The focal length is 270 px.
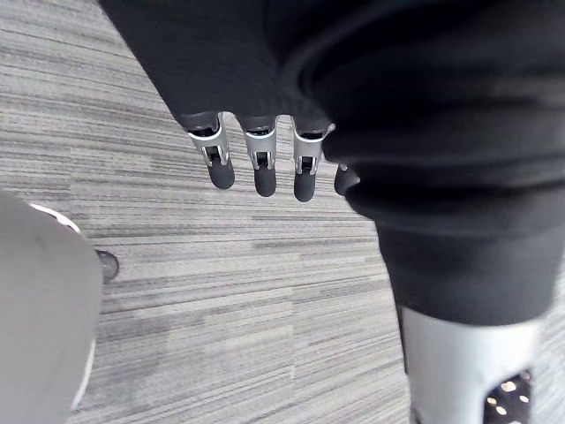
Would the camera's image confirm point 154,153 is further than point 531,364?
Yes

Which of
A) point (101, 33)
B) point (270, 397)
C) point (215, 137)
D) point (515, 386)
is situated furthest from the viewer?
point (270, 397)

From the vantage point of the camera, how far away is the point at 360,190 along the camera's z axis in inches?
3.09

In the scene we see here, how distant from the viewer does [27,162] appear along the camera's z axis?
441 mm

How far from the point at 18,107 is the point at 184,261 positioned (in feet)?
1.229

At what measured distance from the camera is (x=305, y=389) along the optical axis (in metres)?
0.737

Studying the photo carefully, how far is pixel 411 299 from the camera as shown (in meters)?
0.076

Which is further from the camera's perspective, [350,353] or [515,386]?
[350,353]

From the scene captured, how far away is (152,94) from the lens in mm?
533

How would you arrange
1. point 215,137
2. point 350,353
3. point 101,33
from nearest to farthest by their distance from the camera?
point 215,137
point 101,33
point 350,353

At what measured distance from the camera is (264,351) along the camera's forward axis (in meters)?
0.669

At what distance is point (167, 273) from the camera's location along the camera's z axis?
548mm

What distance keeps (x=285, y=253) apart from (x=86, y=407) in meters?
0.485

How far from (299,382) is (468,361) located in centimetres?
77.5

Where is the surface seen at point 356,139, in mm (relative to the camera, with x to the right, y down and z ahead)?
(17, -21, 69)

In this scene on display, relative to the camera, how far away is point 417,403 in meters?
0.083

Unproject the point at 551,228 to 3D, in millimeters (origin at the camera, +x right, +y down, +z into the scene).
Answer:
(48, 1, 50)

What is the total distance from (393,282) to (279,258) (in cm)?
61.6

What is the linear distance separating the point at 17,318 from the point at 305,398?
0.783m

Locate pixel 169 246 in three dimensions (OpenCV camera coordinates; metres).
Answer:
(-0.247, 0.054, 0.549)

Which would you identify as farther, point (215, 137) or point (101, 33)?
point (101, 33)

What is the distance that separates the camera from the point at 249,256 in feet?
2.121

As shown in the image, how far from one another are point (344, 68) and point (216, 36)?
3.4cm
